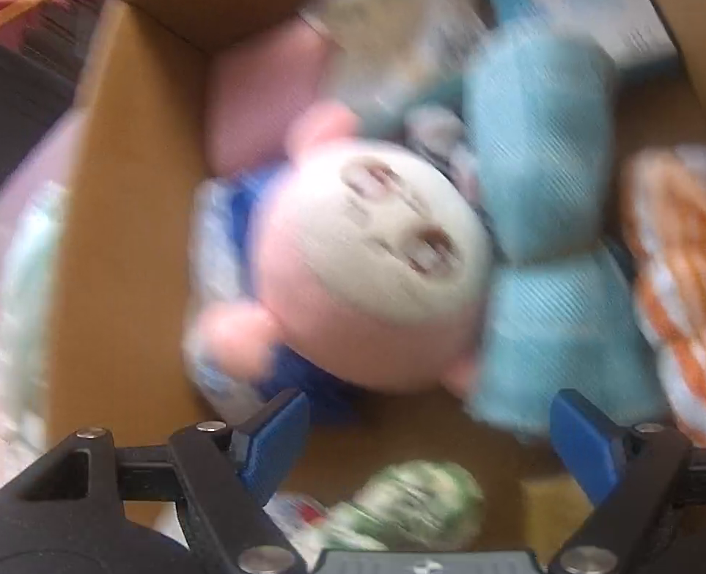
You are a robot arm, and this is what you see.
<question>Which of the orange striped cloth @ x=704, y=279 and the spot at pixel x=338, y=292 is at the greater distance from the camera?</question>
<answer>the spot at pixel x=338, y=292</answer>
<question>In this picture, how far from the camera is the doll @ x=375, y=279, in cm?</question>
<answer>around 18.4 cm</answer>
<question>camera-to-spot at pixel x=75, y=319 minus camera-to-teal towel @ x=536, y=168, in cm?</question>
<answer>around 5.2 cm</answer>
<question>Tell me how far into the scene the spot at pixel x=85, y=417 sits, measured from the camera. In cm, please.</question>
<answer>around 21.3 cm</answer>
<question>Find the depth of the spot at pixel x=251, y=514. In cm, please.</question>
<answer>around 7.0 cm</answer>
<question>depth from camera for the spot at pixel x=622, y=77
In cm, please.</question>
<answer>around 20.5 cm</answer>
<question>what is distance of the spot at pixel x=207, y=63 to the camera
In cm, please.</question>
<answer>around 33.5 cm</answer>
